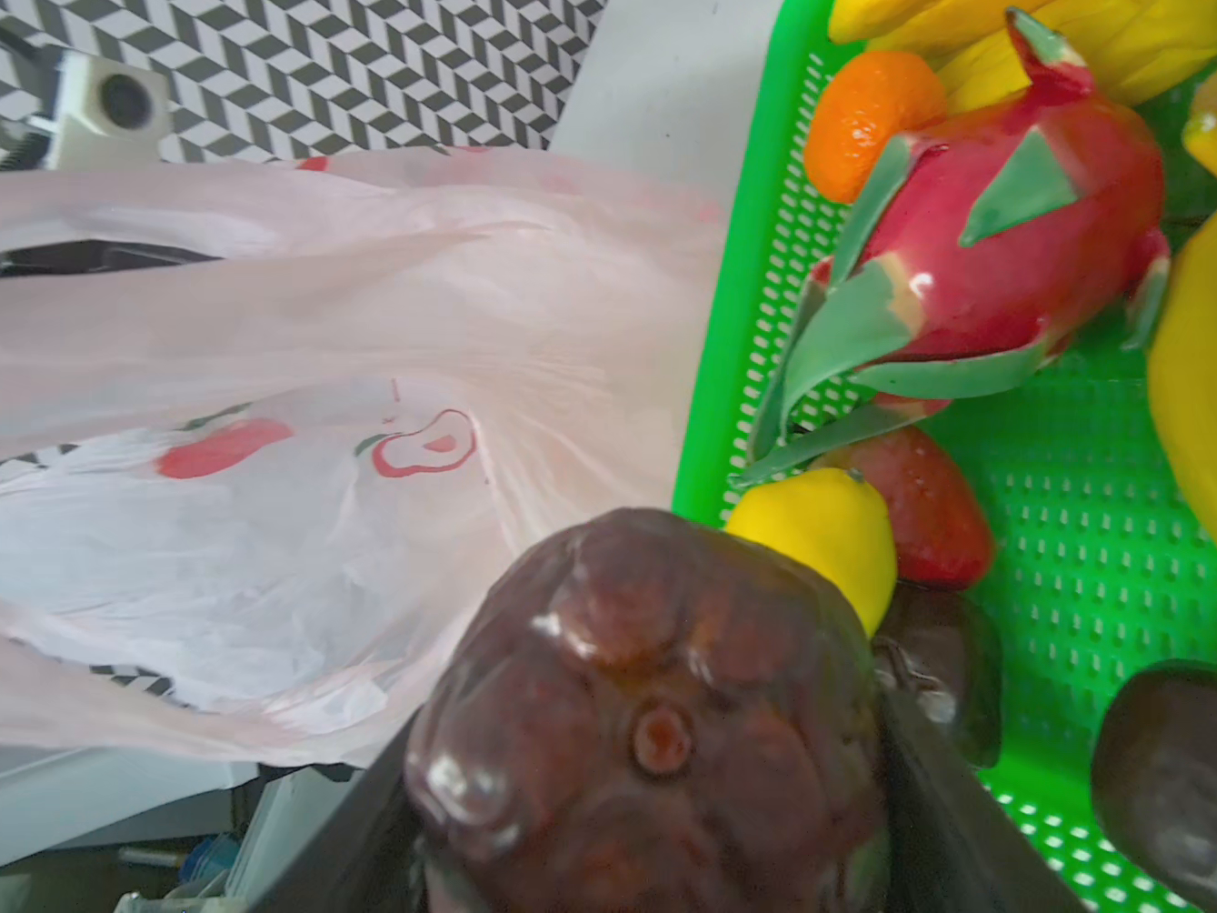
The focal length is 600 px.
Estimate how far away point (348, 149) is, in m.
0.677
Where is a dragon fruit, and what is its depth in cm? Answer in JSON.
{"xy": [1013, 238], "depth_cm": 19.1}
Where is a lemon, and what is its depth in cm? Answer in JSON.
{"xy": [816, 529], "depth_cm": 19.2}
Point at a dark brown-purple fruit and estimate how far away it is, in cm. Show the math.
Location: (645, 673)
Edges: (423, 710), (876, 710)
Span in the image = 876 - 423 = 453 px
Physical span ≈ 5.5 cm
Distance = focal length × physical span / span in the image = 600 × 5.5 / 453 = 7.3 cm
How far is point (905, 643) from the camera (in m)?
0.211
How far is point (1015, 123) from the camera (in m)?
0.203
